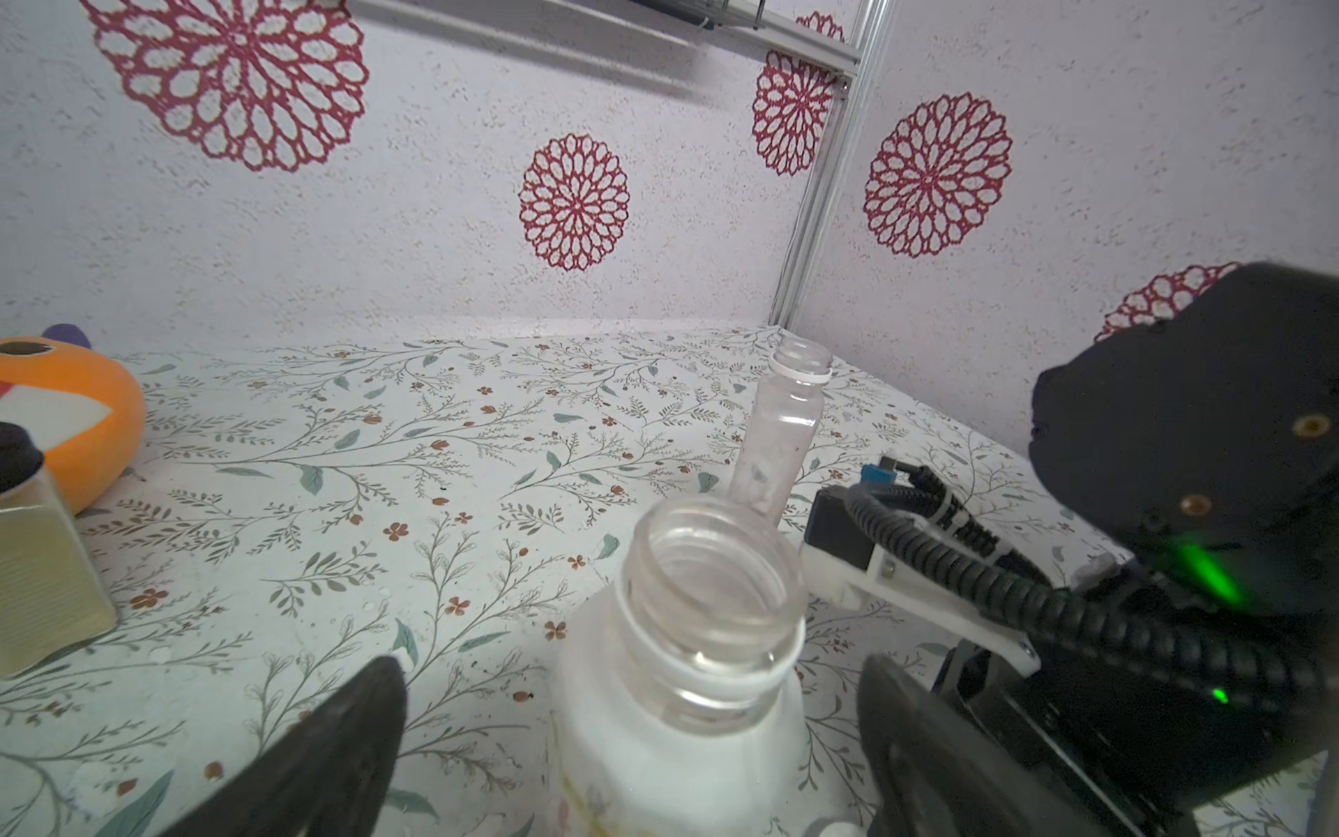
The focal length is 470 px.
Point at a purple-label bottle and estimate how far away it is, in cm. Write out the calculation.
Position in the image: (786, 426)
Endpoints: (749, 418), (812, 439)
Span in pixels = √((812 - 749)² + (439 - 418)²) = 66 px
Actual span ≈ 4.5 cm
Distance = focal length × actual span / span in pixels = 470 × 4.5 / 66 = 32.0 cm
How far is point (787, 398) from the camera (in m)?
0.307
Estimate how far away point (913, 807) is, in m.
0.077
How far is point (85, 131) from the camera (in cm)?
41.6
